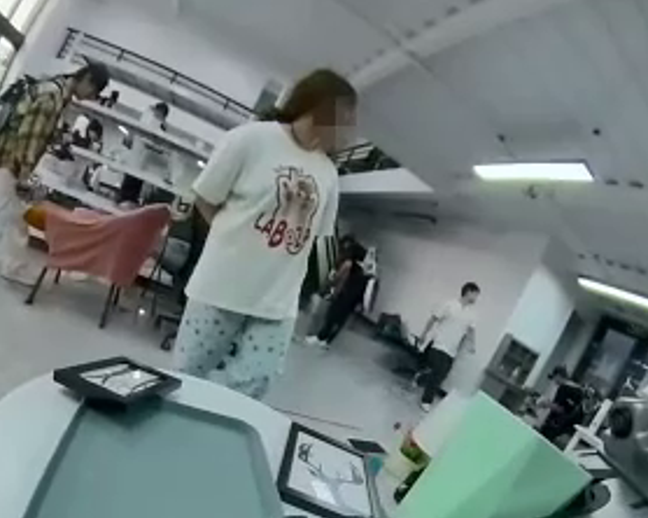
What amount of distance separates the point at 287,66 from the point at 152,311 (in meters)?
2.959

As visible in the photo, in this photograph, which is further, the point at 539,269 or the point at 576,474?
the point at 539,269

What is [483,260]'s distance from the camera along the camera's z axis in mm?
5046

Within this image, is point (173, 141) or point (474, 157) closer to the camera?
point (173, 141)

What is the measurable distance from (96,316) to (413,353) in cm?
426.1

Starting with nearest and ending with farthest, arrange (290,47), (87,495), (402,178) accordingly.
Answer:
(87,495), (290,47), (402,178)

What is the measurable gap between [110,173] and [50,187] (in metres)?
0.626

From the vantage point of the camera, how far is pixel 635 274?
3.857m

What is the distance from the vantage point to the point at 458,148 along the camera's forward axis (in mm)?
3821

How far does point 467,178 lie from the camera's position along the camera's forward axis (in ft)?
14.258

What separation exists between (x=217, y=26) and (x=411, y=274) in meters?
4.416

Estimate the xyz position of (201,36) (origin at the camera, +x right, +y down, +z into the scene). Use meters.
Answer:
(-1.283, -2.454, 3.595)

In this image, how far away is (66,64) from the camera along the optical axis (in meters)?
3.053

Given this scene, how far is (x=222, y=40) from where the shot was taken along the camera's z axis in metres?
3.641

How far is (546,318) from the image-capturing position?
465.0cm

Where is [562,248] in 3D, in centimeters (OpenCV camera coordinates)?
(338.6, -29.0, 455.6)

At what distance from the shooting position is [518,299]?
440.5 centimetres

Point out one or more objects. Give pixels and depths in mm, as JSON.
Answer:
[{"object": "grey-green tray", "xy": [129, 486], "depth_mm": 263}, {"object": "cup", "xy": [404, 463], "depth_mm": 947}]
